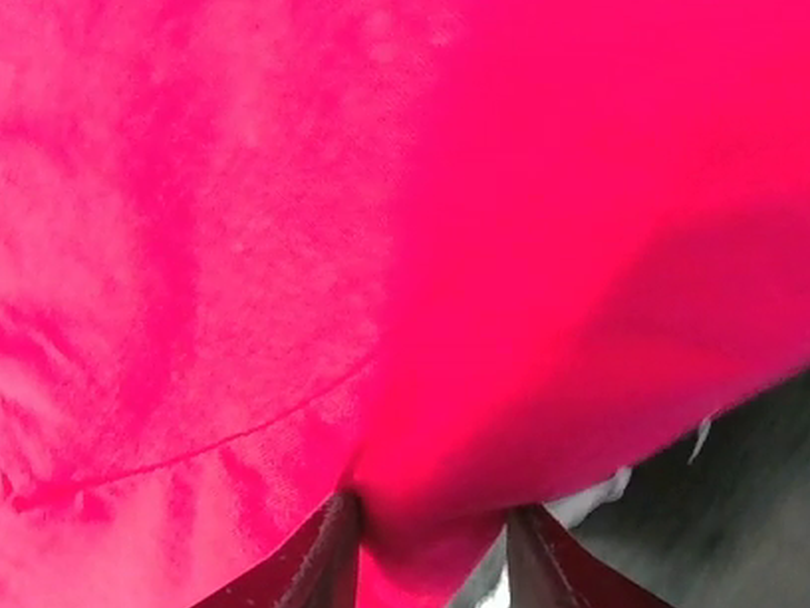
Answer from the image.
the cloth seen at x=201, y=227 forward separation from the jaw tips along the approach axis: 4.0cm
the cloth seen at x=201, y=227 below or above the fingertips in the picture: above
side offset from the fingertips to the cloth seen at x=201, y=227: left: 4.3cm
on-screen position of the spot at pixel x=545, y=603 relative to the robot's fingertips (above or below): below
